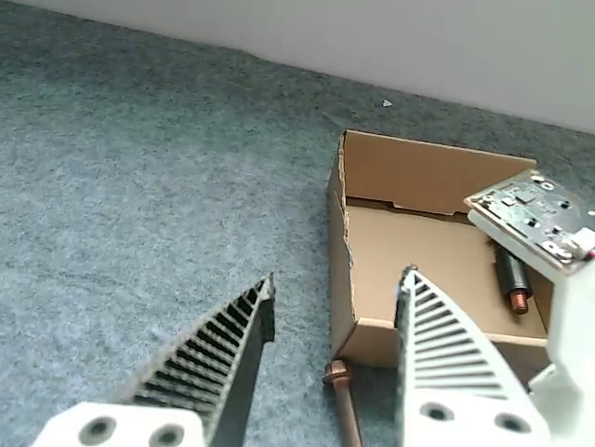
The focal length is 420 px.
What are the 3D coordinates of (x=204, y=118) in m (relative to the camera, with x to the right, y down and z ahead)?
(-0.080, -0.090, 0.368)

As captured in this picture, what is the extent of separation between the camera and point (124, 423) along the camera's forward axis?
0.239 ft

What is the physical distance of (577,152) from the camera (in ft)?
1.408

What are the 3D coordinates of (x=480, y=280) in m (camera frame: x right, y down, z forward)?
(0.130, 0.042, 0.300)

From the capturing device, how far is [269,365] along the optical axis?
0.782 ft

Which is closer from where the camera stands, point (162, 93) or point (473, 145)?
point (162, 93)

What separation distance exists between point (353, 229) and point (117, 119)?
214 mm

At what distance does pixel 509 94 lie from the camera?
44.3 cm

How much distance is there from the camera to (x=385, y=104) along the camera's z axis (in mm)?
427

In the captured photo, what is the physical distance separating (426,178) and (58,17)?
1.329 feet

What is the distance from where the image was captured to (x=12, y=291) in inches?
9.55

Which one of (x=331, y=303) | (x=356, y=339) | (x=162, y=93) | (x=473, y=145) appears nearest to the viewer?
(x=356, y=339)

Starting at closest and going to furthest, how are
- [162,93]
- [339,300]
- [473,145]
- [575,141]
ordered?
[339,300], [162,93], [473,145], [575,141]

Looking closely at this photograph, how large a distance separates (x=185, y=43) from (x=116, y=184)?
0.207 metres

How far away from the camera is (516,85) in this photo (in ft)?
1.426

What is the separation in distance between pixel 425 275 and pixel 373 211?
62mm

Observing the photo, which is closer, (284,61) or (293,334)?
(293,334)

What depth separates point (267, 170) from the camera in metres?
0.339

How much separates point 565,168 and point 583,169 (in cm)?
2.2

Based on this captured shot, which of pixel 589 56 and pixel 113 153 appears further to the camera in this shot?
pixel 589 56

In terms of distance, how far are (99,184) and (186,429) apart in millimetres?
269

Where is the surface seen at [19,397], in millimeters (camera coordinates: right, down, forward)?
(-138, 87, 208)

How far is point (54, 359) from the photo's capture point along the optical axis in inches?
8.74
